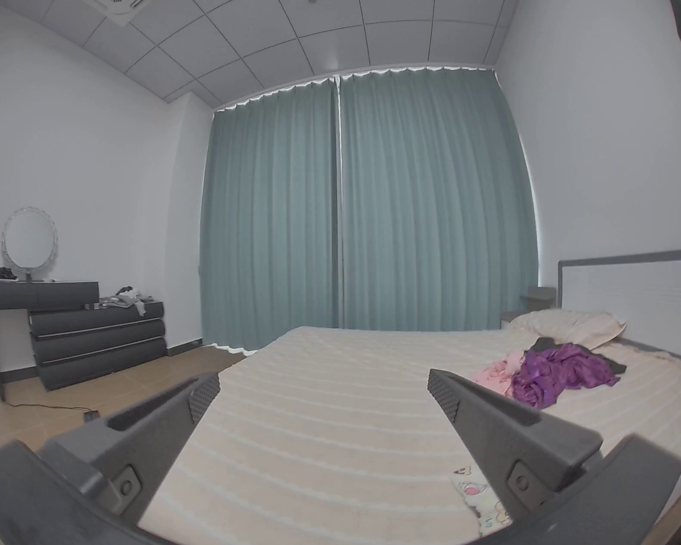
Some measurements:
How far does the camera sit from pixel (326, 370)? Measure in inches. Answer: 35.2 in.
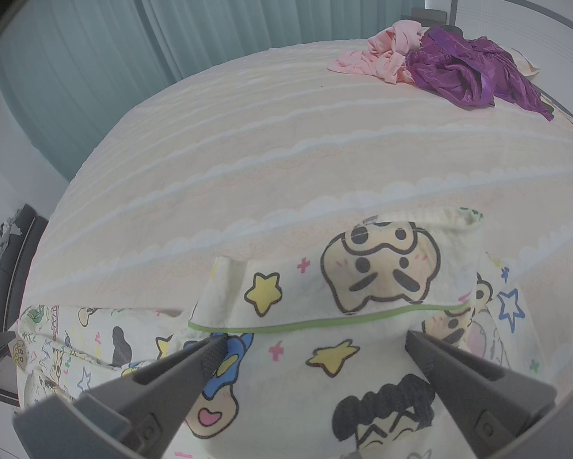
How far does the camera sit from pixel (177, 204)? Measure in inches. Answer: 6.6 in.
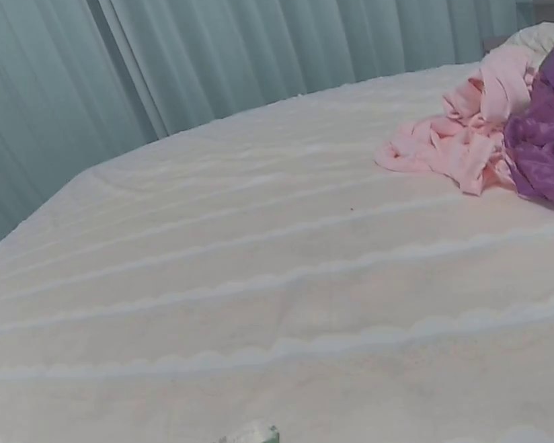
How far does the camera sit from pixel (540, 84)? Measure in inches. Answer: 12.3 in.
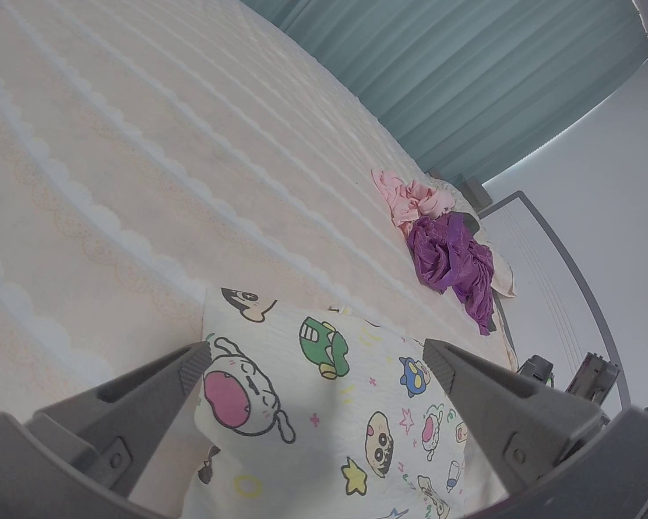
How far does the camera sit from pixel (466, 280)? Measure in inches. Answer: 21.5 in.
